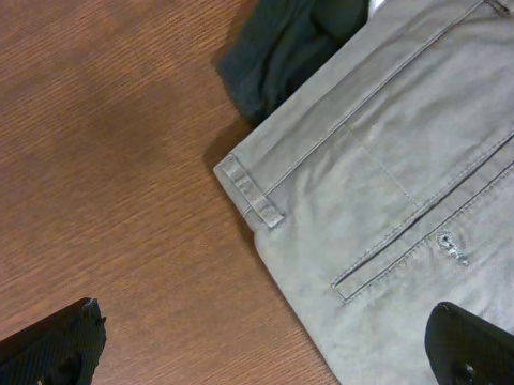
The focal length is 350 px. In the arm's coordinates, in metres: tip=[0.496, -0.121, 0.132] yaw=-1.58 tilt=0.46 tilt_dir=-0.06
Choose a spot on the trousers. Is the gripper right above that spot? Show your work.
Trousers: pixel (416, 183)
Where the gripper would land: (260, 252)
Error right in the picture ≈ 0.091 m
Error up in the picture ≈ 0.043 m
Picture right, in the arm's axes = (cos(yaw), sin(yaw)) = (cos(-1.58), sin(-1.58)) = (-0.009, -1.000)
Picture up, in the arm's axes = (-sin(yaw), cos(yaw)) = (1.000, -0.009)
Move = error right · picture right + error up · picture up = 0.091 · (-0.009, -1.000) + 0.043 · (1.000, -0.009) = (0.042, -0.091) m
New position = tip + move = (0.496, -0.121) + (0.042, -0.091) = (0.538, -0.212) m
Distance to move = √(0.042² + (-0.091)²) = 0.100 m
Lined up (within 0.02 m)? 0.100 ≥ 0.02, so no
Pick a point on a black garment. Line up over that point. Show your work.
Black garment: pixel (297, 30)
Where the gripper would land: (260, 252)
Error right in the picture ≈ 0.023 m
Error up in the picture ≈ 0.142 m
Picture right, in the arm's axes = (cos(yaw), sin(yaw)) = (cos(-1.58), sin(-1.58)) = (-0.009, -1.000)
Picture up, in the arm's axes = (-sin(yaw), cos(yaw)) = (1.000, -0.009)
Move = error right · picture right + error up · picture up = 0.023 · (-0.009, -1.000) + 0.142 · (1.000, -0.009) = (0.142, -0.024) m
New position = tip + move = (0.496, -0.121) + (0.142, -0.024) = (0.638, -0.145) m
Distance to move = √(0.142² + (-0.024)²) = 0.144 m
Lined up already (within 0.02 m)? 0.144 ≥ 0.02, so no
